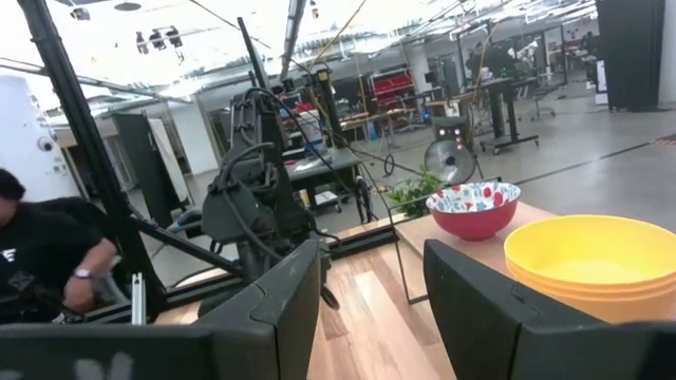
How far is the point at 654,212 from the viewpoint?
93.97 inches

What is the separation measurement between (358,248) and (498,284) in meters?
0.795

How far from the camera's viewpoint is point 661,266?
0.257 m

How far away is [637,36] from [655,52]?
0.309 metres

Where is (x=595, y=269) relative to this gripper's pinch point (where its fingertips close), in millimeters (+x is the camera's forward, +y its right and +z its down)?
(195, 219, 51)

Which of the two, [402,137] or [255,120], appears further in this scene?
[402,137]

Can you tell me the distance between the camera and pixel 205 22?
14.543ft

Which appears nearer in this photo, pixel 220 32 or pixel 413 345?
pixel 413 345

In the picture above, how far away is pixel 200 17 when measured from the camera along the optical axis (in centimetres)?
440.6

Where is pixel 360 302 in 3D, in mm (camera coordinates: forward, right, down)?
(643, 41, 207)

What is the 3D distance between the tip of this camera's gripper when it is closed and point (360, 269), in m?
0.677

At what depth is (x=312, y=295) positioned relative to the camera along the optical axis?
3.42 inches

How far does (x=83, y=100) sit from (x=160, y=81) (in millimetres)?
4403

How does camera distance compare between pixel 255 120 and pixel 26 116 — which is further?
pixel 26 116

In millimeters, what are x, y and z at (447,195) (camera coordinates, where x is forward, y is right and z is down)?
(502, 158, 6)

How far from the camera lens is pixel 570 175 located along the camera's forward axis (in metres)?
3.430

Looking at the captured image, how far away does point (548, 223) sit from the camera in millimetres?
327

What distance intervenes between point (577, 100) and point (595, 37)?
0.910m

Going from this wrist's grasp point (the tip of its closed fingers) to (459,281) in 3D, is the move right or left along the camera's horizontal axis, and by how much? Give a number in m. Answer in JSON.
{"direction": "right", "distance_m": 0.017}

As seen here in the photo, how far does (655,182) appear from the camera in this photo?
111.68 inches

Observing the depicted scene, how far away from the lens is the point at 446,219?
0.426m

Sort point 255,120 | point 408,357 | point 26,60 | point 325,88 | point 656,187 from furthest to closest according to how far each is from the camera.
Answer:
point 26,60 → point 656,187 → point 325,88 → point 255,120 → point 408,357

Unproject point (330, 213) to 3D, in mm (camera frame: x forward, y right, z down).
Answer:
(3615, -95, 228)

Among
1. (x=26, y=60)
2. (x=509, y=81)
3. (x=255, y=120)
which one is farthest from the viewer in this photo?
(x=509, y=81)

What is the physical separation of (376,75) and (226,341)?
517.1cm

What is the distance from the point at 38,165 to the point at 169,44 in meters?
2.081

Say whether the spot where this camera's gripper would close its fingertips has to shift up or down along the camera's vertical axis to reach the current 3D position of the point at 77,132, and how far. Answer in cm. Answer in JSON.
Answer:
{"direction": "up", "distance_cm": 14.0}
